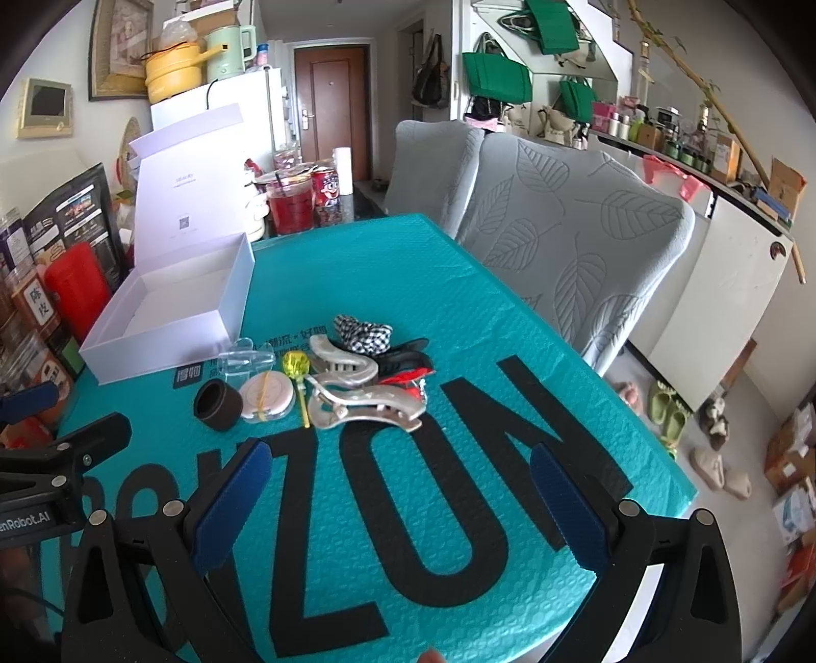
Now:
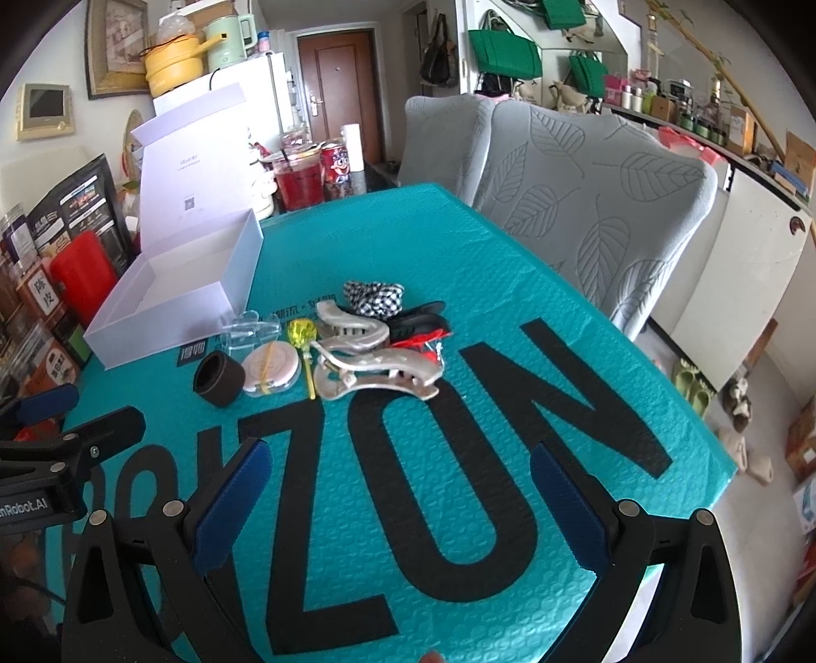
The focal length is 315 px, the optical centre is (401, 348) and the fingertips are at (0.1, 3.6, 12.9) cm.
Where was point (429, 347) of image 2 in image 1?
[414, 384]
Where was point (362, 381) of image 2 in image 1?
[353, 413]
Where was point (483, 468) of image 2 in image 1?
[461, 493]
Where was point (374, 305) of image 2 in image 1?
[365, 344]
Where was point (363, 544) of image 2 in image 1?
[355, 558]
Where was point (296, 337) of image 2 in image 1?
[291, 368]
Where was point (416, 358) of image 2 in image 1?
[402, 395]
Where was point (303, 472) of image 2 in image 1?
[300, 493]
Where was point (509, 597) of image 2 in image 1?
[484, 603]
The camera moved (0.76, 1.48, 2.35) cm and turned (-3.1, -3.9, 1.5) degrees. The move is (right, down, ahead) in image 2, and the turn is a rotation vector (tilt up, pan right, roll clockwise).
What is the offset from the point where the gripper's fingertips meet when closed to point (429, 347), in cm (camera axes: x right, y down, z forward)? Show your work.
In image 1: (414, 384)
Lens distortion: small
Corrected for the turn = (414, 384) rotated by (3.1, 3.9, -1.5) degrees = (436, 366)
Shift in y = 366 - 347 = 19 px
Pixels from centre = 366 - 348 = 18 px
Depth = (focal length * move down - pixels from centre * move ahead) / shift = (315 * 1.48 - 18 * 2.35) / 19 = (466.2 - 42.3) / 19 = 423.9 / 19 = 22.3 cm
Right of the camera = (x - centre x) * depth / focal length = (429 - 401) * 22.3 / 315 = 2.0 cm
Down from the camera = (y - centre y) * depth / focal length = (347 - 348) * 22.3 / 315 = -0.1 cm
Offset = (right, down, depth) - fingertips = (2.0, -0.1, 22.3) - (0.1, 3.6, 12.9) = (1.9, -3.7, 9.4) cm
Between the fingers? no
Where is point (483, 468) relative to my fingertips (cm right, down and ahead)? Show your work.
In image 1: (461, 493)
Lens distortion: small
Corrected for the turn = (461, 493) rotated by (3.1, 3.9, -1.5) degrees = (485, 473)
Shift in y = 473 - 468 = 5 px, too small to triangulate
Depth: about 17.6 cm
Right of the camera: about 5.0 cm
Down from the camera: about 7.3 cm
Offset = (right, down, depth) - fingertips = (5.0, 7.3, 17.6) - (0.1, 3.6, 12.9) = (4.9, 3.7, 4.7) cm
Between the fingers? no
